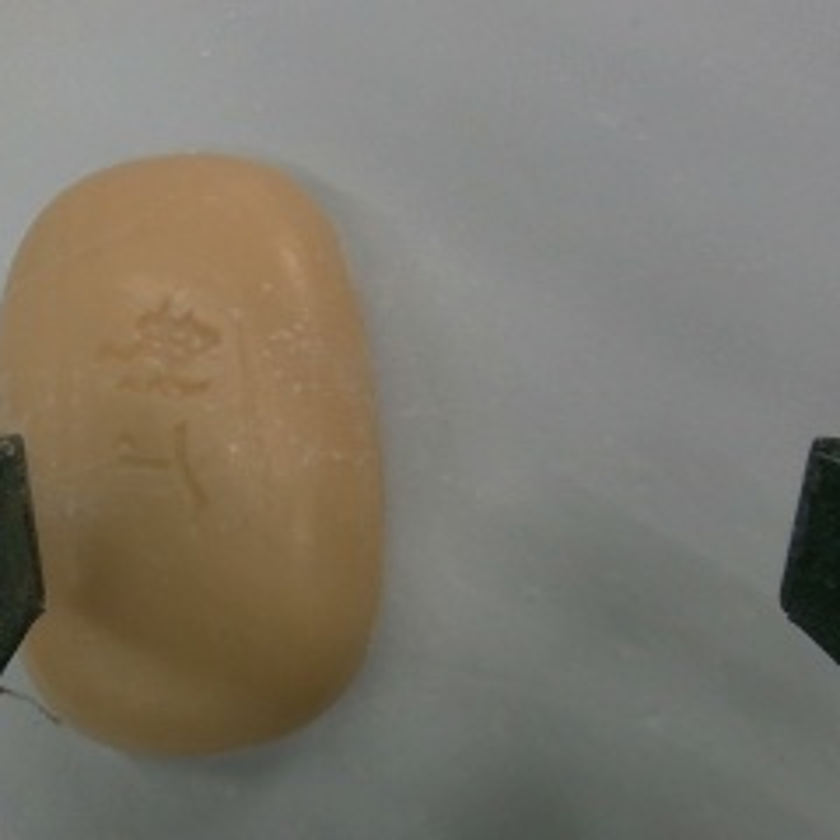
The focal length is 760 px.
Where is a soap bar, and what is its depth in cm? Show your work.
Pixel: (183, 393)
Opposite edges: (146, 163), (232, 748)
Size in pixels = √((232 - 146)² + (748 - 163)²) = 591 px
Actual size ≈ 8.5 cm
Distance = focal length · actual size / size in pixels = 760 · 8.5 / 591 = 10.9 cm
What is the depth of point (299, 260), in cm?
10.9
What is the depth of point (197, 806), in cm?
11.6
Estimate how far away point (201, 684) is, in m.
0.100
